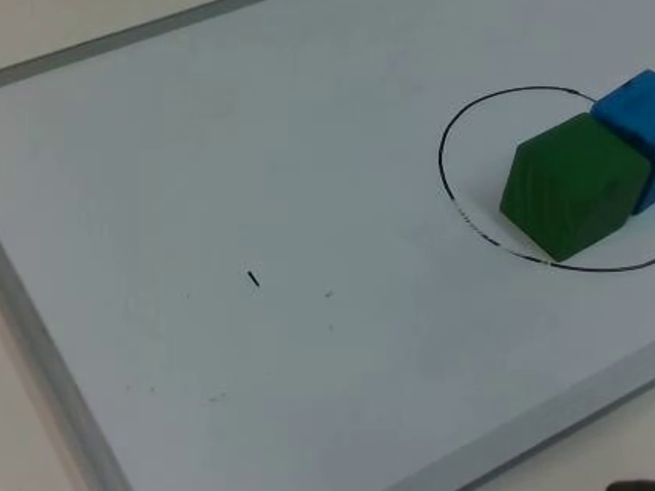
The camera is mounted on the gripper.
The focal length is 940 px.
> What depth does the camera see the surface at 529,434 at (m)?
0.443
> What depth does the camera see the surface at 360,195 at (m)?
0.547
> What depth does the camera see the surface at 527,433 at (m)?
0.444
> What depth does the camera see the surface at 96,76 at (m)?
0.617
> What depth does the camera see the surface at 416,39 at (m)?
0.653
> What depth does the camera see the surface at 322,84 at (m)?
0.617
